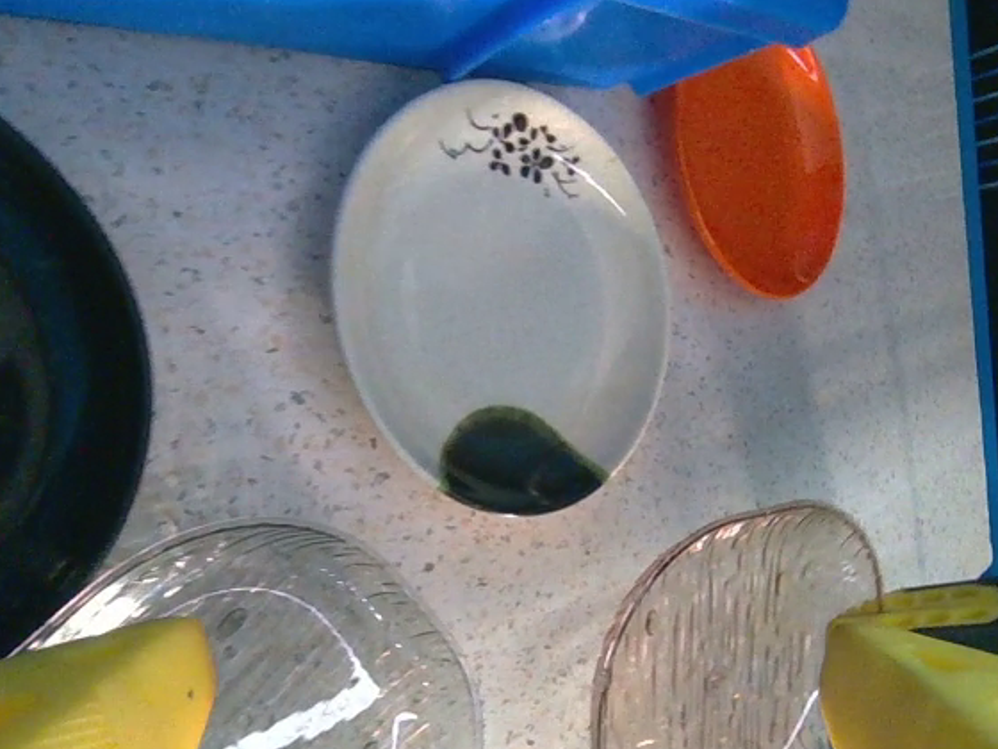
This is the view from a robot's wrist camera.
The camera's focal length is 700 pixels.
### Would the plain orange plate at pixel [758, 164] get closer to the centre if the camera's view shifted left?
no

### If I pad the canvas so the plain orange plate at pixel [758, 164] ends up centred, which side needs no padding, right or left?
left

